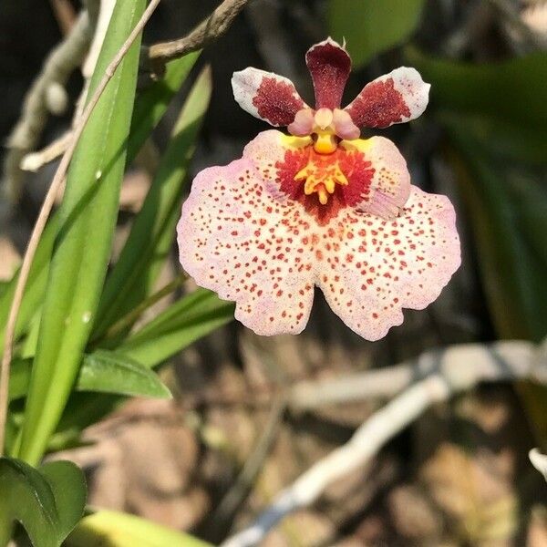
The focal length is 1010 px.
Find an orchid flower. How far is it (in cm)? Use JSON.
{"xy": [320, 208], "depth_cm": 10.1}
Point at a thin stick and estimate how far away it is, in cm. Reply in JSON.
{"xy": [143, 307], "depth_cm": 11.6}
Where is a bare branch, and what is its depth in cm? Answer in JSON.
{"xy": [417, 370], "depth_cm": 16.4}
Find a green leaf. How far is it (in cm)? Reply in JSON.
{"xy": [156, 216], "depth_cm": 12.5}
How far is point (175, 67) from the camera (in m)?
0.116
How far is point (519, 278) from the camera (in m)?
0.167
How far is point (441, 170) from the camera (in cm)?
18.7
